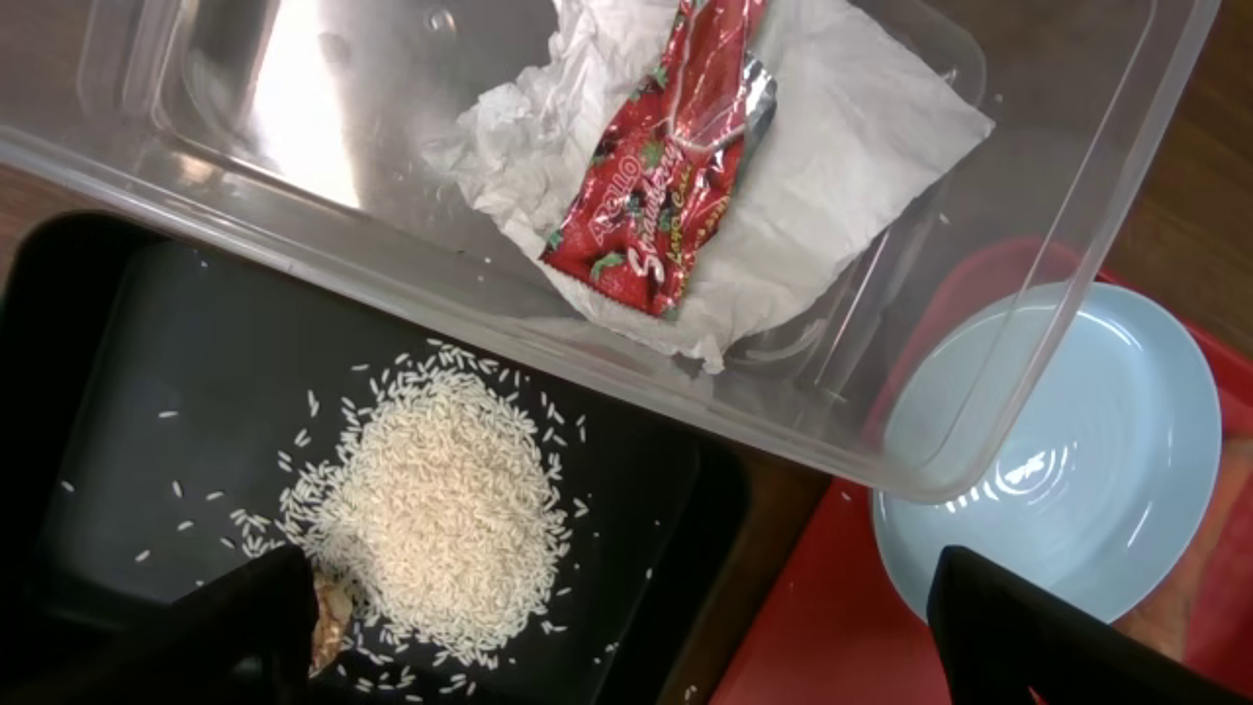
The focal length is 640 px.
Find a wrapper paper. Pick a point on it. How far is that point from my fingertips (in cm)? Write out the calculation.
Where the fingertips would meet: at (620, 580), depth ~ 9.5 cm
Wrapper paper: at (676, 159), depth ~ 23.6 cm
Forward = object depth - fingertip depth = 23.6 - 9.5 = 14.1 cm
Right of the fingertips ~ 1.9 cm
Down from the fingertips ~ -10.7 cm
Straight-line distance = sqrt(forward**2 + right**2 + down**2) = sqrt(14.1**2 + 1.9**2 + (-10.7)**2) = 17.8 cm
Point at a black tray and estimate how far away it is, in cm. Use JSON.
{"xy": [118, 335], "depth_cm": 24.7}
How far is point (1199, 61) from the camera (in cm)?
29.9
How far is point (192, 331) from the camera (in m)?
0.251
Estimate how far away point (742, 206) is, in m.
0.258
